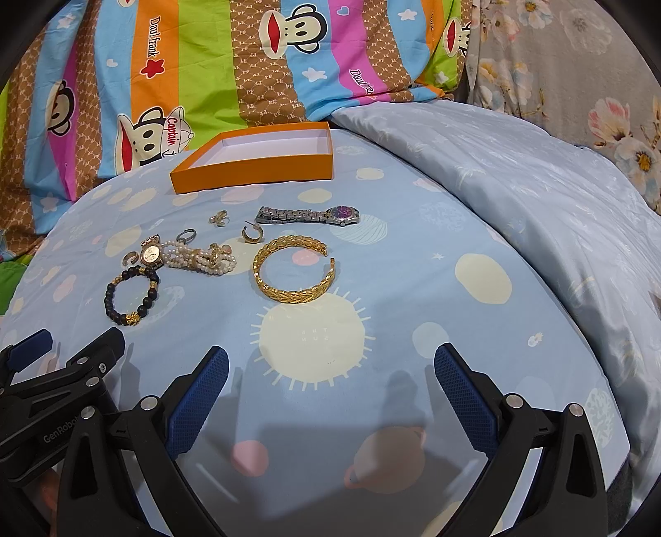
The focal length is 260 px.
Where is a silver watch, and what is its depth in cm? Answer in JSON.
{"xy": [308, 215], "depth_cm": 22.2}
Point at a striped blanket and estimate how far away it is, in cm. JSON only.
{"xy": [174, 128], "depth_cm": 44.9}
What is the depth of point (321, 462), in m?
0.096
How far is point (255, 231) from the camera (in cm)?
21.3
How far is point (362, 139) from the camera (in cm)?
41.8
